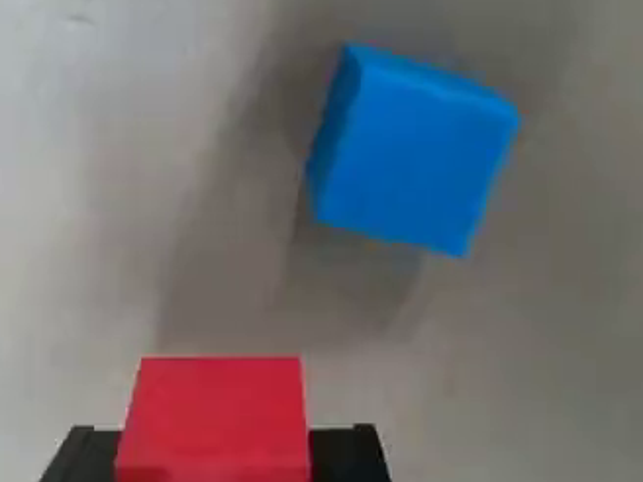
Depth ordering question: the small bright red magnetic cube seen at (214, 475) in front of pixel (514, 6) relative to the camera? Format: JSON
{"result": true}
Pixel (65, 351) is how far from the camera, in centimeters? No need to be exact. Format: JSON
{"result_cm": 21}
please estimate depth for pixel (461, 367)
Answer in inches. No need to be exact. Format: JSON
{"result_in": 9}
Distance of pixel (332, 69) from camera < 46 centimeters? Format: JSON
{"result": true}
